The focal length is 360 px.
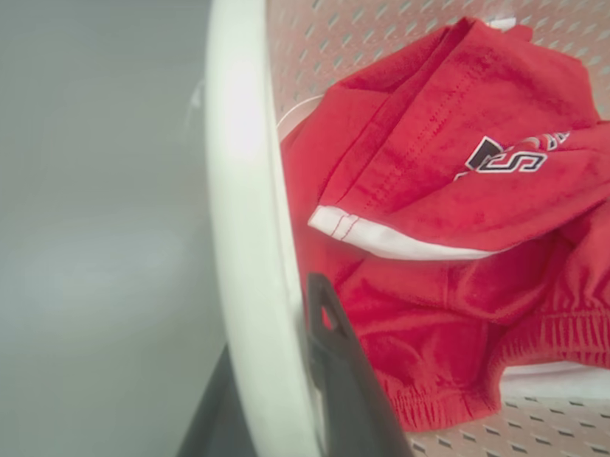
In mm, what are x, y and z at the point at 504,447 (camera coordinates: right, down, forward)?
(88, 96, 149)

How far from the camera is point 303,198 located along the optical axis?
19.1 cm

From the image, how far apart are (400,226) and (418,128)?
1.98 inches

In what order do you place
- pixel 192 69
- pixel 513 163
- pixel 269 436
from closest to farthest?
pixel 269 436 < pixel 513 163 < pixel 192 69

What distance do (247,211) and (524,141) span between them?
0.504 feet

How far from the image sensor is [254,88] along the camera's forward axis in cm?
6.3

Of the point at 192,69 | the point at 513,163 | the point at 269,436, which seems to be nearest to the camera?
the point at 269,436

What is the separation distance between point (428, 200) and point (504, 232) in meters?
0.04

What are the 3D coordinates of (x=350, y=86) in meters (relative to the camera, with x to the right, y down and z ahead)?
(0.026, -0.079, 0.208)

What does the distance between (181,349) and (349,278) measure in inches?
4.11

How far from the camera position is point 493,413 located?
17.4 centimetres

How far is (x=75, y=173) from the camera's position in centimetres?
19.8

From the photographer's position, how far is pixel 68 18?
0.673 feet

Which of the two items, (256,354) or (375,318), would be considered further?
(375,318)

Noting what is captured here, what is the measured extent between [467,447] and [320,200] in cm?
13.5

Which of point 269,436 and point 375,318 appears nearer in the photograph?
point 269,436

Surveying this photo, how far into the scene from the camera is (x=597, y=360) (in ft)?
0.47

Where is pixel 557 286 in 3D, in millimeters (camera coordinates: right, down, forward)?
(109, 25, 153)

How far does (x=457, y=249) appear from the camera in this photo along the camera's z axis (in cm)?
16.0

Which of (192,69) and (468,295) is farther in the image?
(192,69)

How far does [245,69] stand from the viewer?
64 mm

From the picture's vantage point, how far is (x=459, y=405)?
0.564ft

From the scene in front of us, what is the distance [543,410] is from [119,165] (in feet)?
0.84
